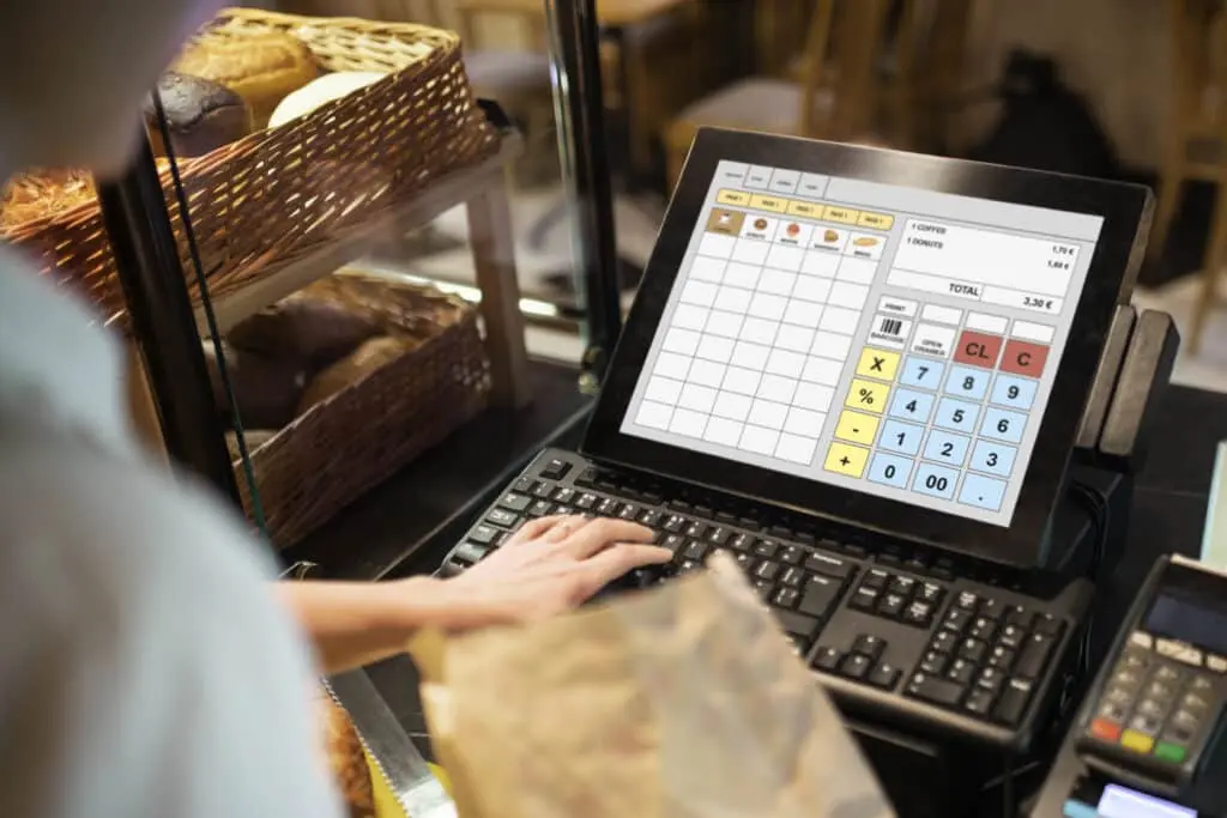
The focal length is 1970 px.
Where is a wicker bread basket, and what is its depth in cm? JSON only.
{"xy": [374, 410], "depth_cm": 177.1}
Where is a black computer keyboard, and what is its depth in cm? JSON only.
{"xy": [845, 603], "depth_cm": 137.8}
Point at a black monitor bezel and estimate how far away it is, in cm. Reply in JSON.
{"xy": [910, 173], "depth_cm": 150.4}
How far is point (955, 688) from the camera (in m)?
1.300
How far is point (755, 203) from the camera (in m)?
1.550
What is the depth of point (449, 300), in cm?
190.4
